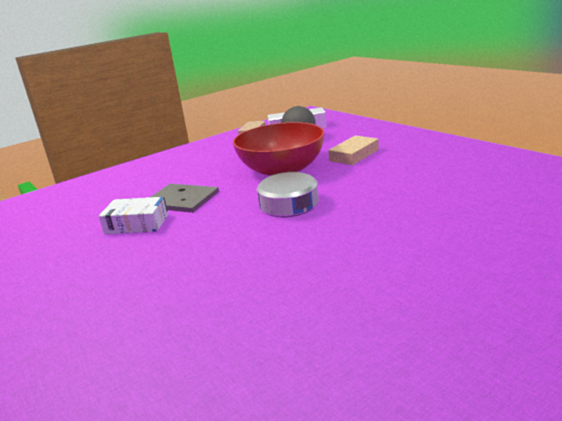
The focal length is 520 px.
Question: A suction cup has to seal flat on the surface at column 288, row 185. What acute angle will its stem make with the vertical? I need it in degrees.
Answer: 0

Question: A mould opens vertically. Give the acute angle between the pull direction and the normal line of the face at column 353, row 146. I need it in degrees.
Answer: 1

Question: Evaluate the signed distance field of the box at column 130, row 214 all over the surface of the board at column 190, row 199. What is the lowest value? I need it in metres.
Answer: 0.013

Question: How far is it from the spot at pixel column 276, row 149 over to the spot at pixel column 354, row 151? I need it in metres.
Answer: 0.145

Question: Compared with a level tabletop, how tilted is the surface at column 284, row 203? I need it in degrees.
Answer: 90

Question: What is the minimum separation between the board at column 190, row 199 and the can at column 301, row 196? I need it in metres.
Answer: 0.088

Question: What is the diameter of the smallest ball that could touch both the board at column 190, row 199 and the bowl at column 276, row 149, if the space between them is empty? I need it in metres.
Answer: 0.059

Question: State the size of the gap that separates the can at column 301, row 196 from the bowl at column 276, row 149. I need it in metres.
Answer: 0.035

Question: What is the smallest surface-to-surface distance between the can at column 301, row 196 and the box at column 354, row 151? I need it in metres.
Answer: 0.125

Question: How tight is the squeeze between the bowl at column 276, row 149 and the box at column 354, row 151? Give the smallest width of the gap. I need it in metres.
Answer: 0.017

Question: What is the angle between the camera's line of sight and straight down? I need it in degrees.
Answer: 65

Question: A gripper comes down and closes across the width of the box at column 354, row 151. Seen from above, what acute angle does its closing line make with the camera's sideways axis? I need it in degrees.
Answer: 44

